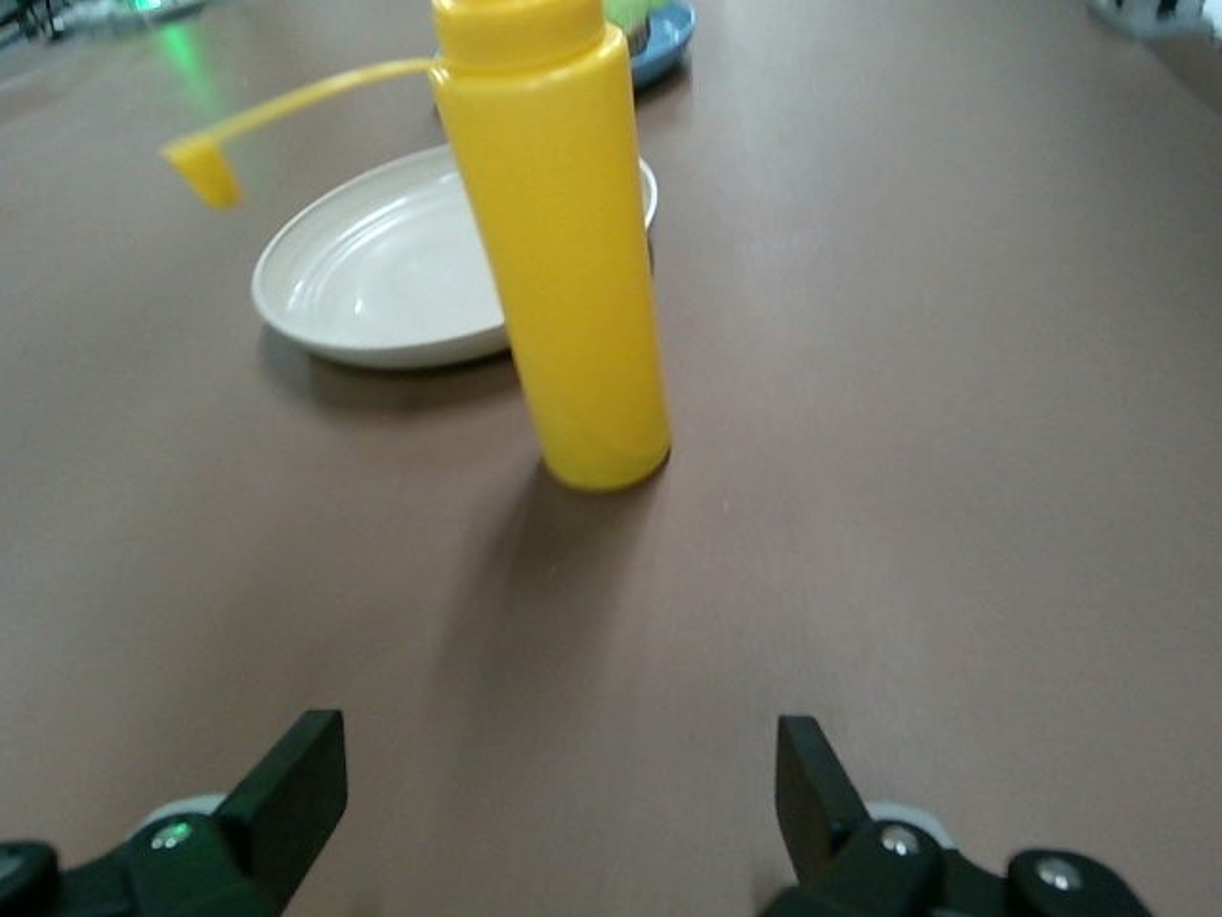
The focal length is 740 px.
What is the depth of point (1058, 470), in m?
0.228
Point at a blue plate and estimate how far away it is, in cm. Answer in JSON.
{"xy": [659, 62], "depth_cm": 50.1}
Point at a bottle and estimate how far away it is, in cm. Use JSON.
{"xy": [531, 81], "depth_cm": 15.3}
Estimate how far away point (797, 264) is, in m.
0.331
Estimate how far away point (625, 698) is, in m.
0.196
